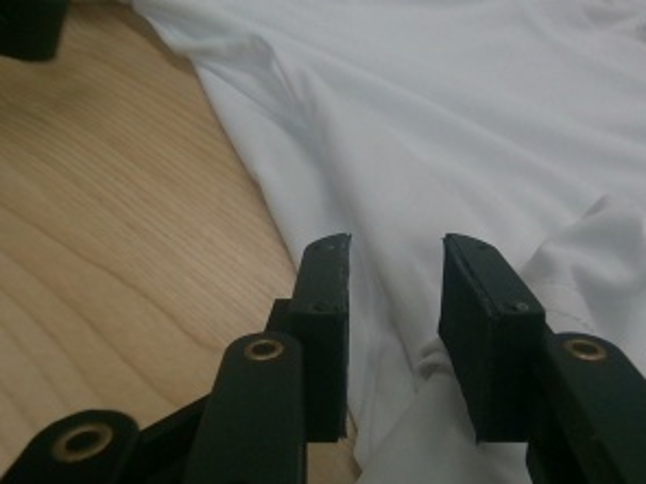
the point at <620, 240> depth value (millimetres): 121
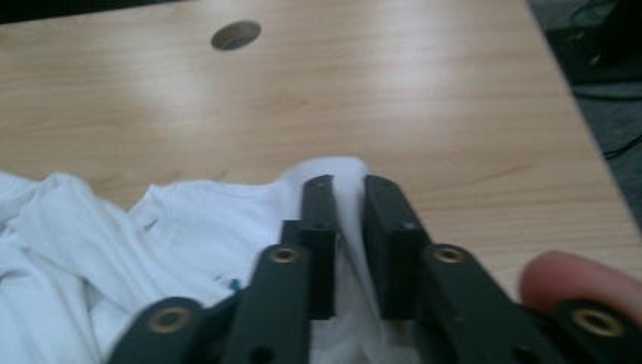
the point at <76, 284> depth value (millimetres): 168
